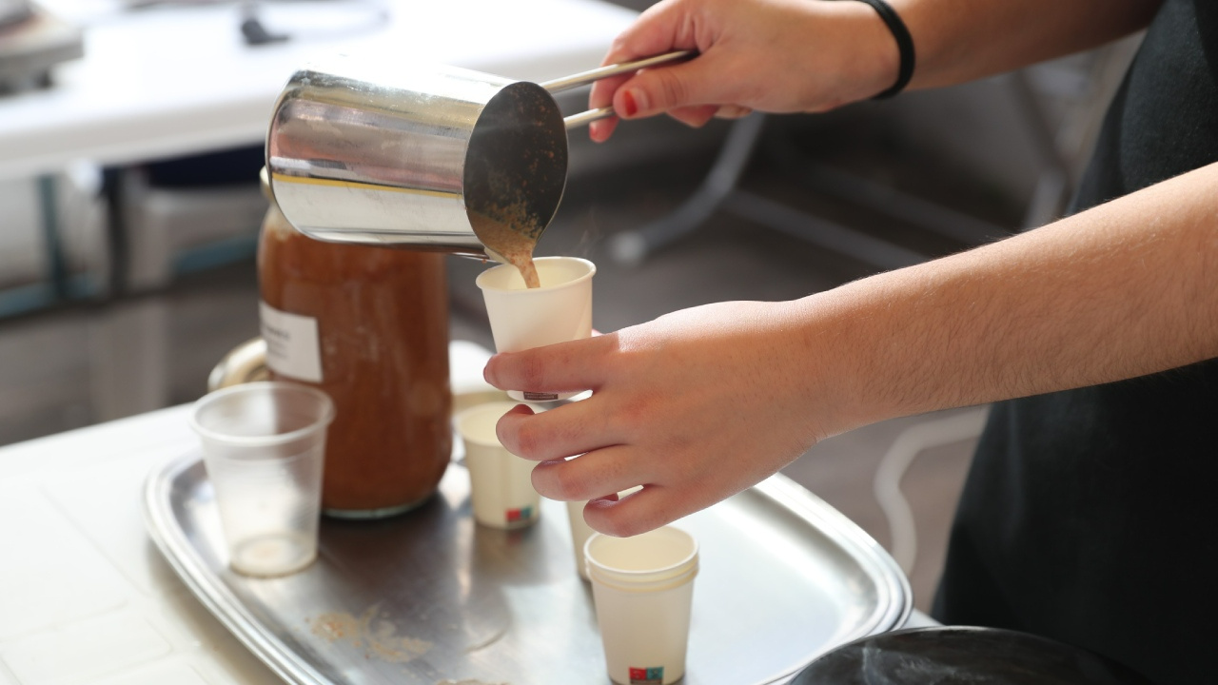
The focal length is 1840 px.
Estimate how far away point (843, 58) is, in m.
1.062
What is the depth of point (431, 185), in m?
0.826
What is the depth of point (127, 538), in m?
1.040
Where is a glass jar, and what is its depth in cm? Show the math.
Pixel: (363, 361)
Opposite edges: (264, 185), (412, 507)
Size in pixels = √((412 − 264)² + (507 − 185)²) = 354 px
Physical size ≈ 19.6 cm
Distance = focal length × physical size / size in pixels = 1840 × 19.6 / 354 = 101.9 cm
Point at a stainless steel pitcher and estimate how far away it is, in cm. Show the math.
Pixel: (421, 151)
Opposite edges: (266, 163), (691, 52)
Size in pixels = √((691 − 266)² + (163 − 52)²) = 439 px
Physical size ≈ 20.1 cm
Distance = focal length × physical size / size in pixels = 1840 × 20.1 / 439 = 84.2 cm
